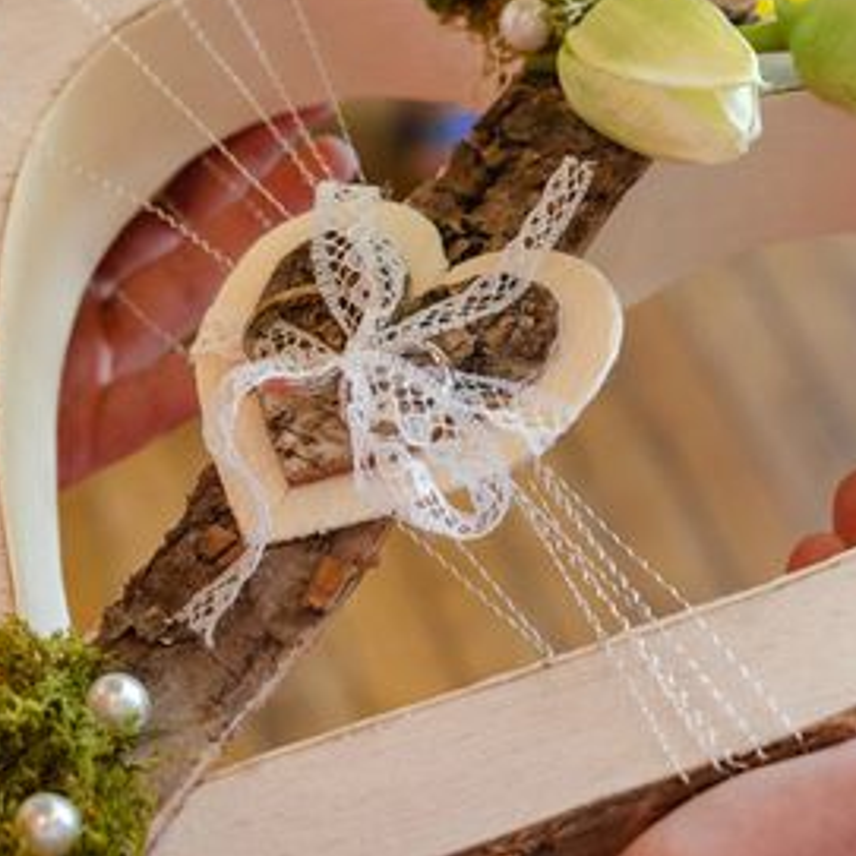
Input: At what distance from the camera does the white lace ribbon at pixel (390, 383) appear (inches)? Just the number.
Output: 22.3
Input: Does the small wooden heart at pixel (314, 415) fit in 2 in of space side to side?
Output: No.
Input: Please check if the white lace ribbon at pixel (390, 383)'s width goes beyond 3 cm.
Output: Yes.
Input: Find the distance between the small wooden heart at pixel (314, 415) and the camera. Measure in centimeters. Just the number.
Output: 56.9
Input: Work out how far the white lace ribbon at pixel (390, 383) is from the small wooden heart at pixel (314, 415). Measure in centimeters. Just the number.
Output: 1.5
